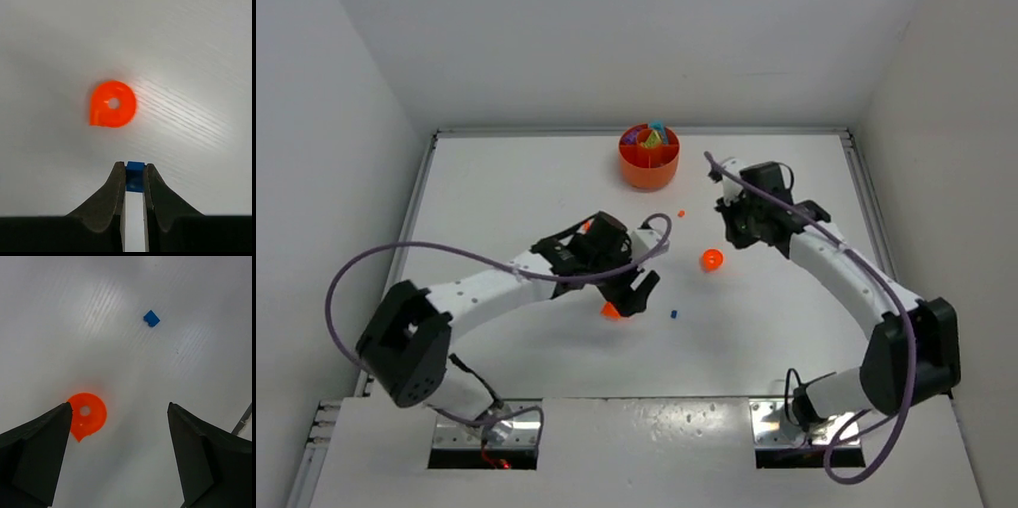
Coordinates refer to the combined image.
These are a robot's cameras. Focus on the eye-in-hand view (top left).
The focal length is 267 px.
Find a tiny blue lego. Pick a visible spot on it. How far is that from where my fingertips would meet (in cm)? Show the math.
Where the fingertips would meet: at (135, 166), depth ≈ 14.9 cm
Tiny blue lego: at (135, 166), depth ≈ 14.0 cm
Ahead = object depth - fingertip depth = 14.0 - 14.9 = -0.9 cm
Right of the fingertips ≈ 0.0 cm
Down from the fingertips ≈ -0.1 cm
Distance = √(ahead² + right² + down²) = √((-0.9)² + 0.0² + (-0.1)²) = 0.9 cm
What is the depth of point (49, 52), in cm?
27.3
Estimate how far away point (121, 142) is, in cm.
29.4
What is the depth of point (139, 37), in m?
0.278
